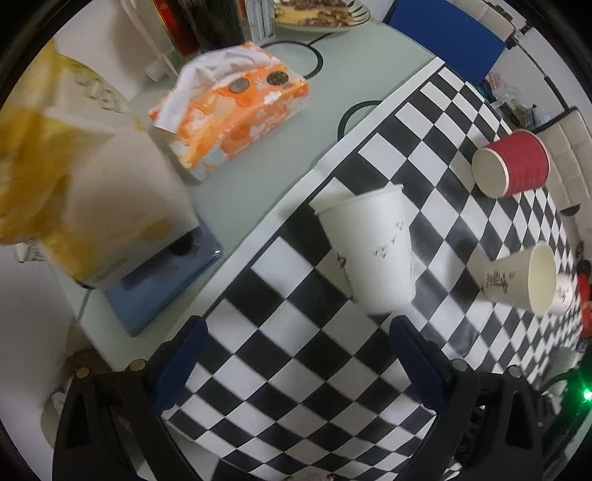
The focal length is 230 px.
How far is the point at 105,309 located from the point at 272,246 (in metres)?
0.224

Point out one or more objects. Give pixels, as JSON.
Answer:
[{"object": "orange tissue pack", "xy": [236, 118]}, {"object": "checkered tablecloth", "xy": [296, 370]}, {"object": "red ribbed cup", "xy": [512, 162]}, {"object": "cream cup", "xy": [522, 278]}]

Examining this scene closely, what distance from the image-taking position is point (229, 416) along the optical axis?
0.183m

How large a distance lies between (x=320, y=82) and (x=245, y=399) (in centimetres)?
35.8

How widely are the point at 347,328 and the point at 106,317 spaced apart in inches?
10.89

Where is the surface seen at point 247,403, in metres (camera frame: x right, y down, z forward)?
(-0.048, 0.153, 0.184)

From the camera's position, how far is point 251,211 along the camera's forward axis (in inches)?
8.09

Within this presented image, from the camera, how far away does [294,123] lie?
0.698 feet

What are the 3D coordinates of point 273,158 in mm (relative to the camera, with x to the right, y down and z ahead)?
(-22, -88, 209)

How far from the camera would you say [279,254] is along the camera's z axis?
19.2 cm

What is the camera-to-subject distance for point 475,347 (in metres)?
0.185

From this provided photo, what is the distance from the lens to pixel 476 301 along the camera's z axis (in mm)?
188

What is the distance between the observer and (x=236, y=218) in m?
0.205

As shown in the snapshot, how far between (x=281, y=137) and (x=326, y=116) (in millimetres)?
56

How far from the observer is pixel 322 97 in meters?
0.216
